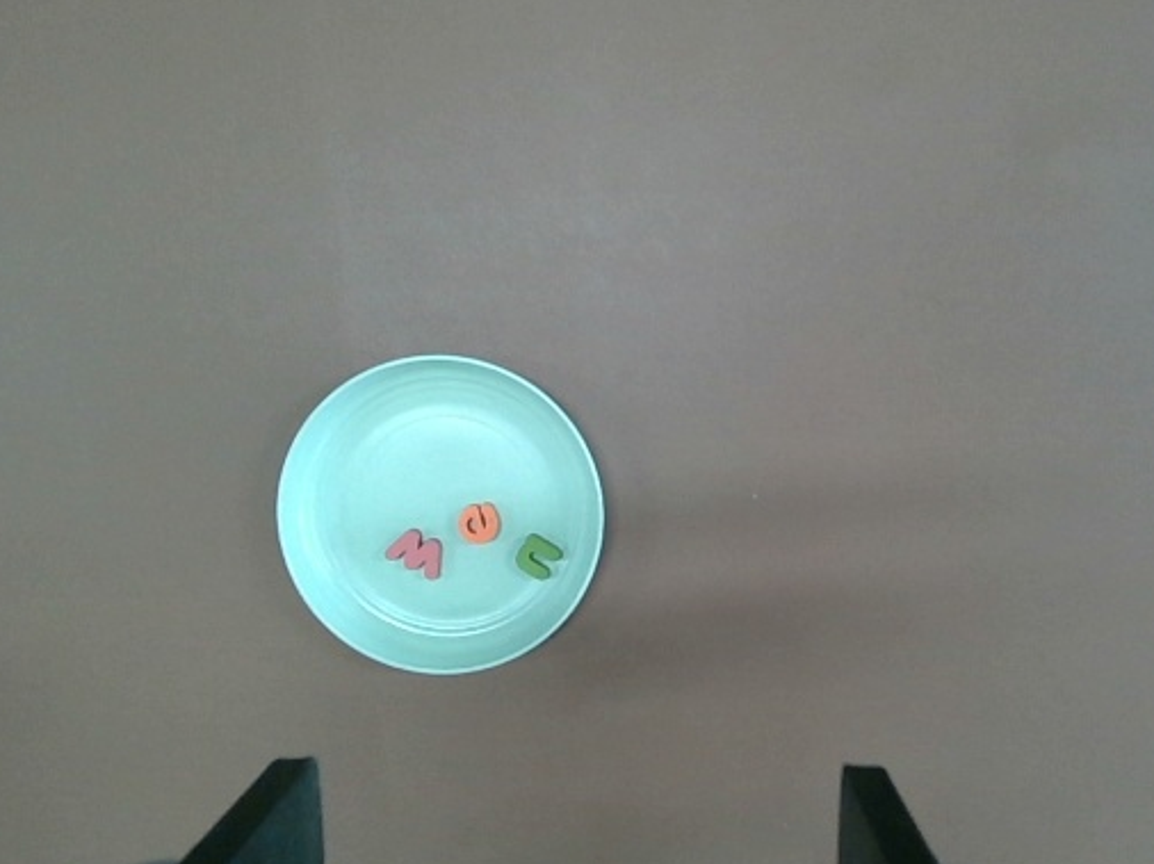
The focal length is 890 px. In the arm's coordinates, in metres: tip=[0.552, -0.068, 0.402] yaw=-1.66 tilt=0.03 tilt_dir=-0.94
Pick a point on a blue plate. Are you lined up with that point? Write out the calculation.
Blue plate: pixel (441, 504)
Spot straight below the gripper: (609, 495)
Offset right in the image ≈ -0.106 m
Offset up in the image ≈ -0.003 m
Image right, in the arm's axes = (cos(yaw), sin(yaw)) = (cos(-1.66), sin(-1.66)) = (-0.089, -0.996)
Image up, in the arm's axes = (-sin(yaw), cos(yaw)) = (0.996, -0.089)
Move = offset right × image right + offset up × image up = -0.106 × (-0.089, -0.996) + (-0.003) × (0.996, -0.089) = (0.006, 0.106) m
Goal = tip + move = (0.552, -0.068) + (0.006, 0.106) = (0.558, 0.038) m
Length of the move = √(0.006² + 0.106²) = 0.106 m
Lined up (within 0.02 m)? 0.106 ≥ 0.02, so no
